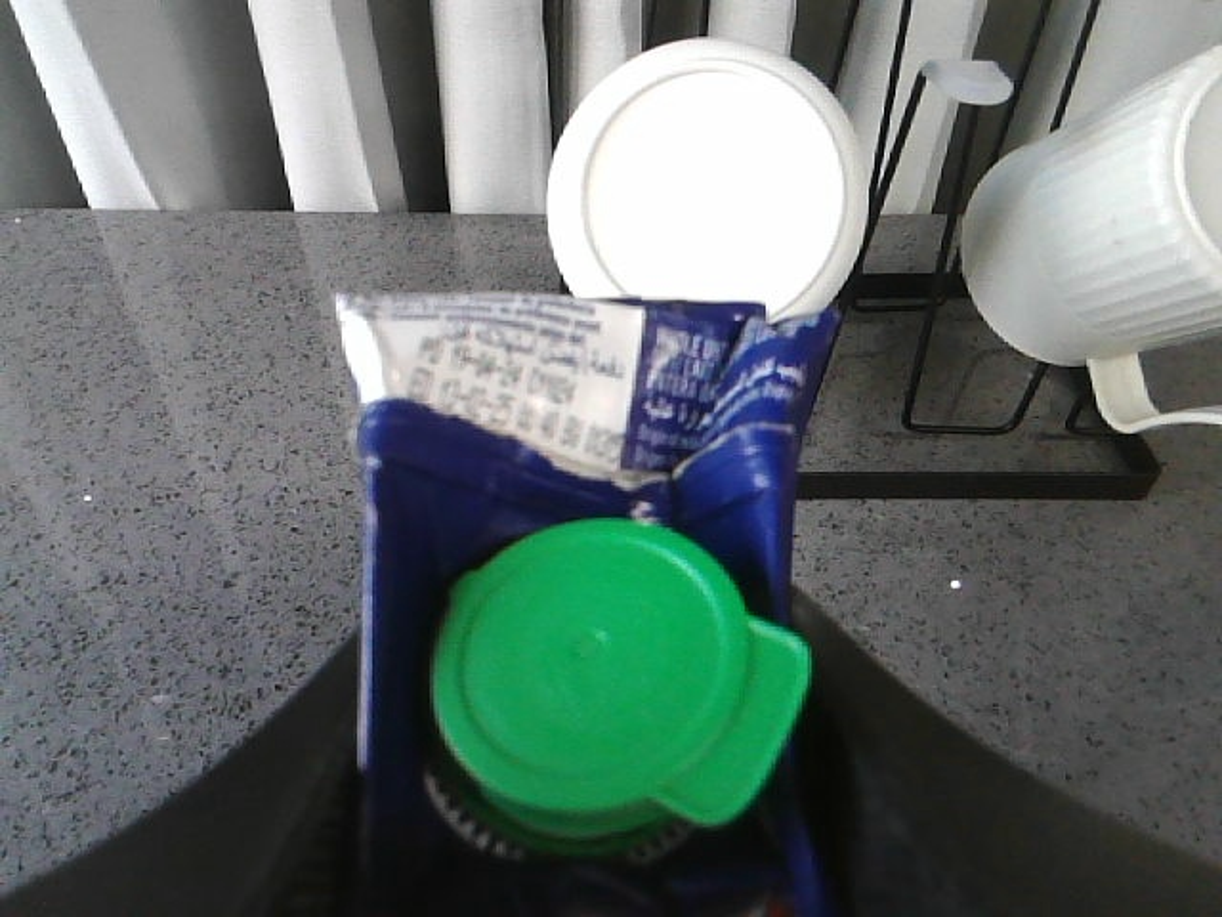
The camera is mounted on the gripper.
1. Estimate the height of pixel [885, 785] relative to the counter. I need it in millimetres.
197 mm
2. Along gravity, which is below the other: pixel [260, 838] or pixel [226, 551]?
Pixel [226, 551]
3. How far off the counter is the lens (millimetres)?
270 mm
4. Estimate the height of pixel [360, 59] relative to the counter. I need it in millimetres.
82 mm
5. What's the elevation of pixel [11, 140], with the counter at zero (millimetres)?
26 mm
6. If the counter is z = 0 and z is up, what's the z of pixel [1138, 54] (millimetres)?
91 mm
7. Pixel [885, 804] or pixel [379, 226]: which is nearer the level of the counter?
Pixel [379, 226]
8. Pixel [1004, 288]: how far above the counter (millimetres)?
88 mm
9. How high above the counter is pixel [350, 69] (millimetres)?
79 mm
